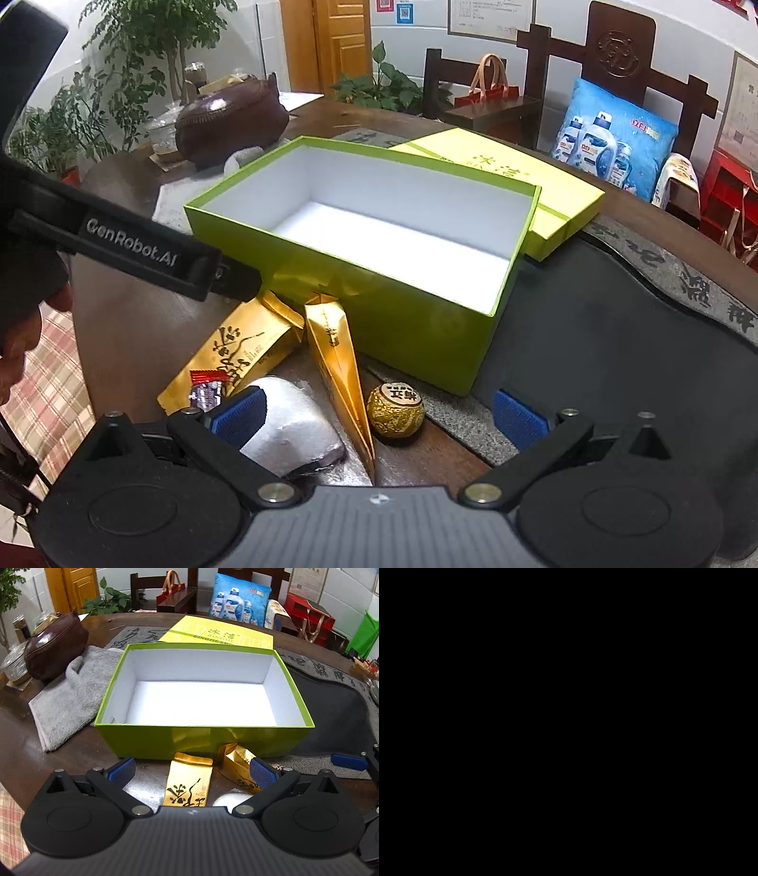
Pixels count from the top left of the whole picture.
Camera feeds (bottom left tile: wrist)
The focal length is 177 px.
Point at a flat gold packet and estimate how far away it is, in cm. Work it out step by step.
Position in the image: (188, 781)
Edge pixels: (167, 778), (209, 786)
Size in pixels = √((209 − 167)² + (786 − 778)²) = 43 px
Real size ≈ 5.6 cm
Depth = focal length × real size / size in pixels = 177 × 5.6 / 43 = 23.1 cm
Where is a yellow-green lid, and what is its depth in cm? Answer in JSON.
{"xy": [220, 633], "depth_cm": 45.0}
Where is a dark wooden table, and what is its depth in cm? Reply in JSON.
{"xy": [78, 748], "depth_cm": 26.6}
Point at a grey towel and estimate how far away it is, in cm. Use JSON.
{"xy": [71, 700], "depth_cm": 32.4}
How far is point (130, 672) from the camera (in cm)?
32.0
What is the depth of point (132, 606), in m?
1.333
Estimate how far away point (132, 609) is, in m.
1.355
